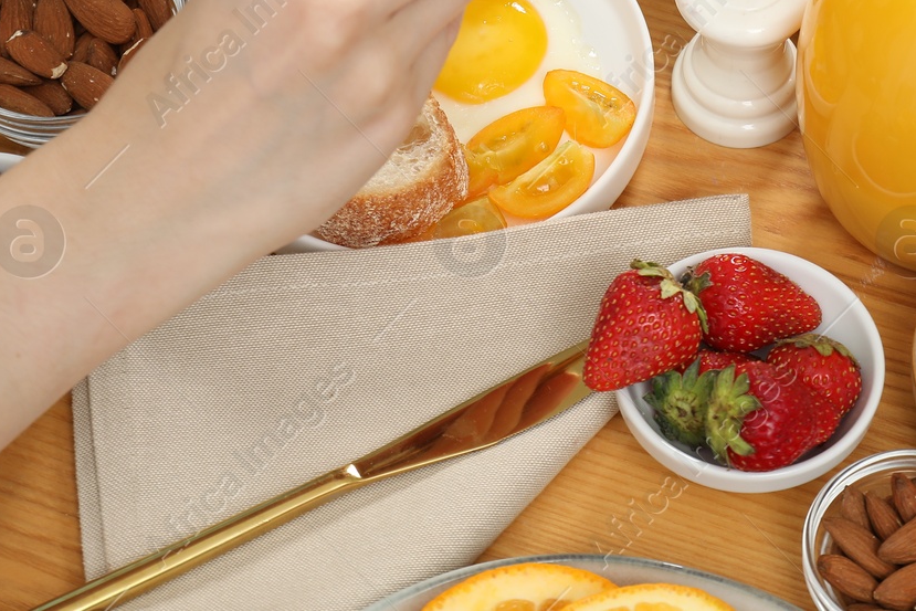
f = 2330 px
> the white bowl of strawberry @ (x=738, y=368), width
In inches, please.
Just about 3.2 in.
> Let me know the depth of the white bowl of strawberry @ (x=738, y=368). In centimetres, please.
64.0 cm or so.
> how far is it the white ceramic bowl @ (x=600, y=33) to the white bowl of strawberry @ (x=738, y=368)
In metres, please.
Close to 0.143 m.
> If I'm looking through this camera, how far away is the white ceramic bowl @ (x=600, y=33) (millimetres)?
Roughly 742 mm from the viewpoint.
